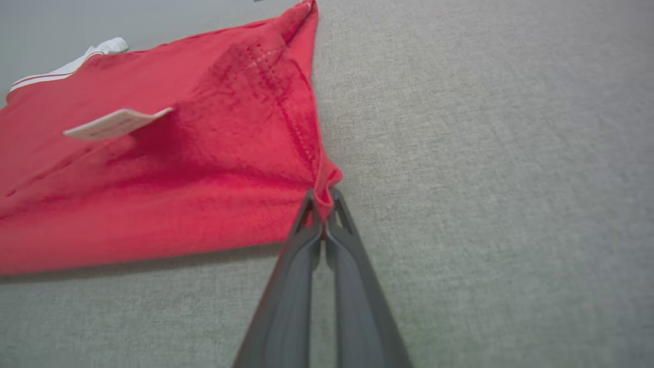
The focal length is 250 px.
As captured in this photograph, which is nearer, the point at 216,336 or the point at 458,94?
the point at 216,336

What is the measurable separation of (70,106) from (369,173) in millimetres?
276

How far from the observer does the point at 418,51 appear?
6.90 inches

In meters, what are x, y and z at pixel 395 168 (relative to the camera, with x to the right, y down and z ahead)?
(0.033, -0.017, 0.127)

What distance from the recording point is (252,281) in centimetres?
11.2

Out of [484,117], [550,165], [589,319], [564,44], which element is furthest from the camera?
[564,44]

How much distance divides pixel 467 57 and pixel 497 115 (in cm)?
5.8

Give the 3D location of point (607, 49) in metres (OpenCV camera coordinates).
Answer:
(0.178, -0.098, 0.151)

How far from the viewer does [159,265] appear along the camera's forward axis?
0.126 m

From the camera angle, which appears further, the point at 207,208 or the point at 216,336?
the point at 207,208

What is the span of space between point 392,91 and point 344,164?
0.063 metres

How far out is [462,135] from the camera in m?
0.130

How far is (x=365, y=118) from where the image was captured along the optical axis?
14.7cm

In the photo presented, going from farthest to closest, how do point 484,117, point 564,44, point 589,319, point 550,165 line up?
point 564,44, point 484,117, point 550,165, point 589,319

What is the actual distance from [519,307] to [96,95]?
337 mm

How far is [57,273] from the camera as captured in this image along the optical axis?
0.440ft

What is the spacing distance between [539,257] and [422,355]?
0.060 metres

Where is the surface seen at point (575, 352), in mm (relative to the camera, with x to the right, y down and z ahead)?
(83, 51, 81)

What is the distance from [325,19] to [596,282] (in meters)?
0.264

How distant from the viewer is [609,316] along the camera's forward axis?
0.274 ft

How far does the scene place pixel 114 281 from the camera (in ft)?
0.403

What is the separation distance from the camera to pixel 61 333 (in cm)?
11.3

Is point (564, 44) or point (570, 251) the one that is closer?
point (570, 251)
